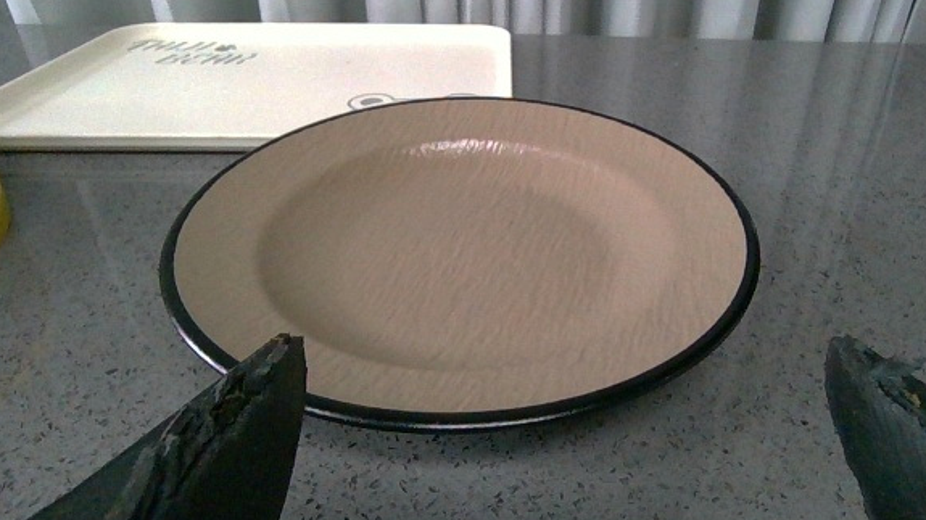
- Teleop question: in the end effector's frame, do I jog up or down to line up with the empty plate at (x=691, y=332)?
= down
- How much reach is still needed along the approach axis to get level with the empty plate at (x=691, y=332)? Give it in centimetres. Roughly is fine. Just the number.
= 7
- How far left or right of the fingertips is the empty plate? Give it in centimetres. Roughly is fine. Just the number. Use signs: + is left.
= -5
